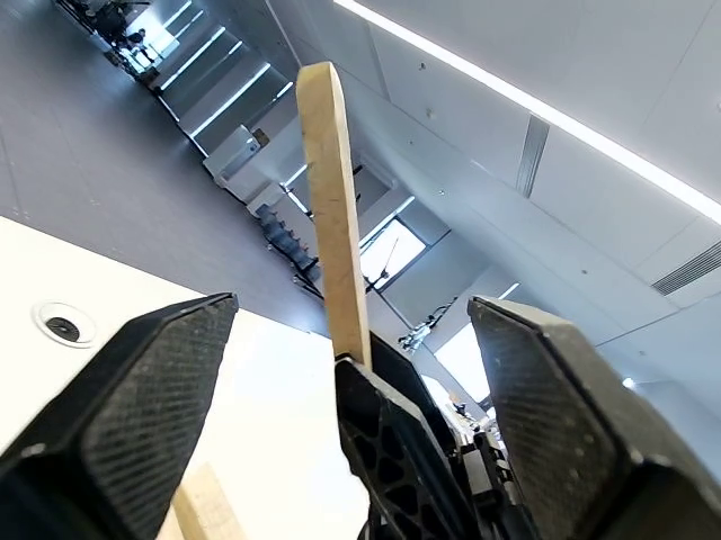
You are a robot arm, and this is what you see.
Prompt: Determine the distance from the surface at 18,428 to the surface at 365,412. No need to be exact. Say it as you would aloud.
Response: two hundred fifty-seven millimetres

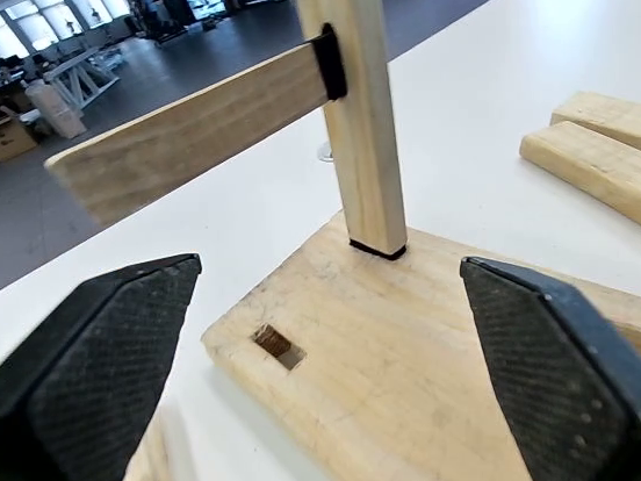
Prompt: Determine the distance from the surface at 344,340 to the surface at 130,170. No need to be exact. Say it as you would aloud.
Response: one hundred twenty-seven millimetres

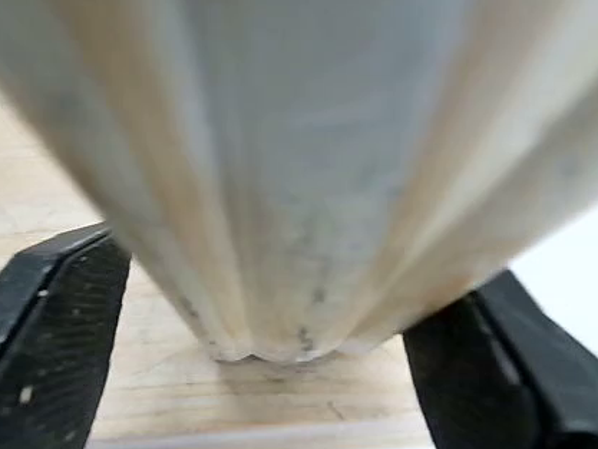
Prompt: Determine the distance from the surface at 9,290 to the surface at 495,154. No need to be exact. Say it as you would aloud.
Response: sixty-eight millimetres

